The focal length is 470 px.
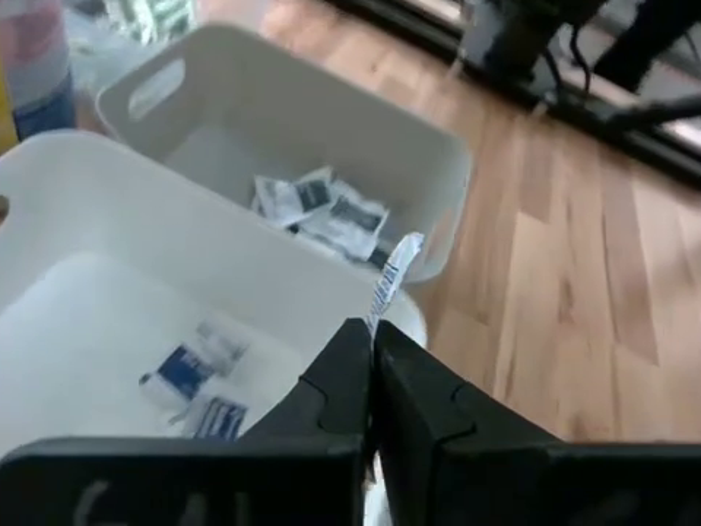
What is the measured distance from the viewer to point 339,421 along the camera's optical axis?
62 millimetres

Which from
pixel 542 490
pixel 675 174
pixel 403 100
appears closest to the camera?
pixel 542 490

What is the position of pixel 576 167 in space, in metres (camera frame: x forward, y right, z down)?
(0.514, 0.240, -0.102)

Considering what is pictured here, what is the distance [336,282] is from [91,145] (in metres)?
0.128

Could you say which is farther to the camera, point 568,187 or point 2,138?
point 568,187

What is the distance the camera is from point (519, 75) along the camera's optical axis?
0.547 m

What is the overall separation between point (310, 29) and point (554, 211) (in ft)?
1.027

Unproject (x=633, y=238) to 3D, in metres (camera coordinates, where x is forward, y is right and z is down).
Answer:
(0.465, 0.271, -0.023)

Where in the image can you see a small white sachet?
(392, 278)

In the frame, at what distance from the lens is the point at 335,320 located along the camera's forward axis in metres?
0.238

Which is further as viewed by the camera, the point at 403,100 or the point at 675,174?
the point at 675,174

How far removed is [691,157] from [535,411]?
46.6 cm

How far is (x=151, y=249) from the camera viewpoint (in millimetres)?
245

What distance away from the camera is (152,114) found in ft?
0.917

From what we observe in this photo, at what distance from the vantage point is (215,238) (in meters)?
0.227

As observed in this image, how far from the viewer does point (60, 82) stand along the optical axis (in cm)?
23.6

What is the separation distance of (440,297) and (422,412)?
0.274 m

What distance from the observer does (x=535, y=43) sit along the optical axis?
52.4 centimetres
